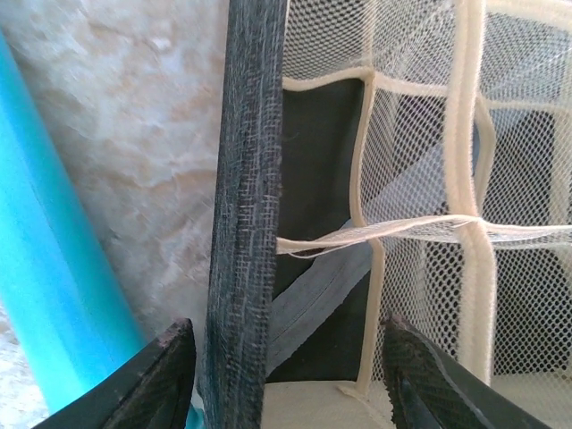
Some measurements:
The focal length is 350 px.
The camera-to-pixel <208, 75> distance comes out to 168 mm.
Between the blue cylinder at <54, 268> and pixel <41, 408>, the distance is 69 mm.
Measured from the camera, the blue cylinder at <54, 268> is 112 mm away.
